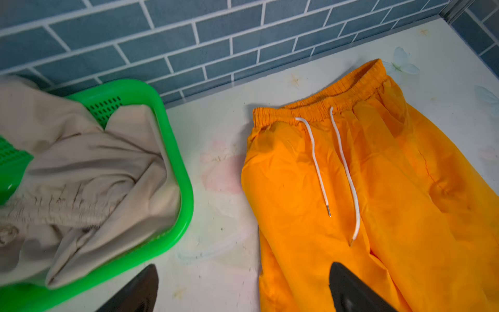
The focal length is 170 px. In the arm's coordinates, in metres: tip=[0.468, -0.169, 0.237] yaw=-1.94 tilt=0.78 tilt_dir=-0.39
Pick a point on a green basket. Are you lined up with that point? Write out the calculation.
Green basket: at (183, 194)
Where the gripper would land, going straight down: (238, 242)
Error right in the image ≈ -0.076 m
Error up in the image ≈ 0.063 m
Image right, in the arm's axes = (cos(yaw), sin(yaw)) = (cos(-1.94), sin(-1.94)) = (-0.361, -0.933)
Image up, in the arm's axes = (-sin(yaw), cos(yaw)) = (0.933, -0.361)
Move = error right × image right + error up × image up = -0.076 × (-0.361, -0.933) + 0.063 × (0.933, -0.361) = (0.086, 0.048) m
Goal = tip + move = (0.468, -0.169) + (0.086, 0.048) = (0.554, -0.121) m
Length of the move = √(0.086² + 0.048²) = 0.098 m
Lined up (within 0.02 m)? 0.098 ≥ 0.02, so no
